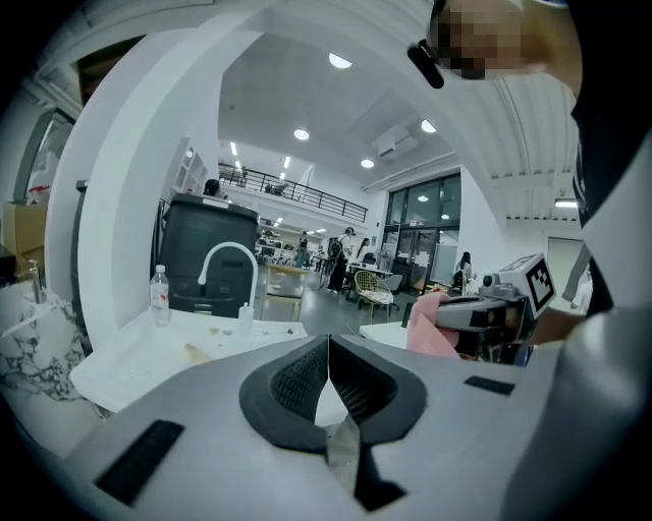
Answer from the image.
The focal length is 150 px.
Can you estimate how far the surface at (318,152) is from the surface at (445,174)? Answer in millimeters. 5484
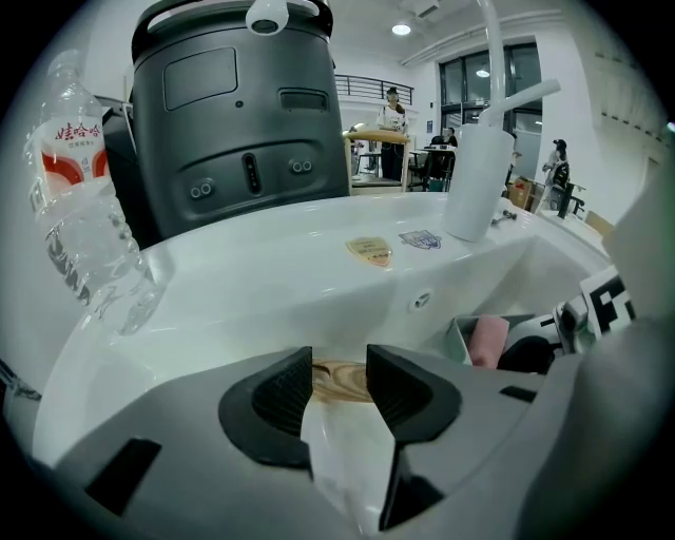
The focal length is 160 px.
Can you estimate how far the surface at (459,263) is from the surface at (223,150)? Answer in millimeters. 450
